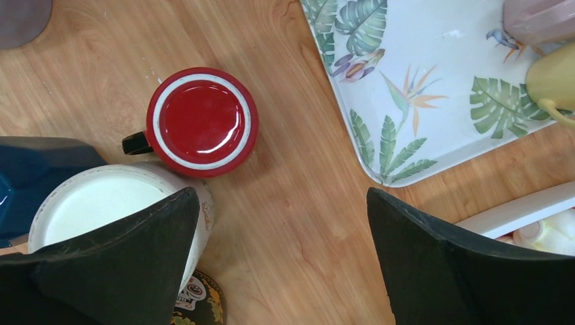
<question>In the picture, would the white mug at pixel [102, 203] be moved right or left to get to the red mug at pixel [201, 120]?</question>
<answer>right</answer>
<question>Would you say the red mug at pixel [201, 120] is wider than 100 millimeters?</question>
<answer>no</answer>
<question>To reach the red mug at pixel [201, 120], which vertical direction in the picture must the white mug at pixel [102, 203] travel?</question>
<answer>up</answer>
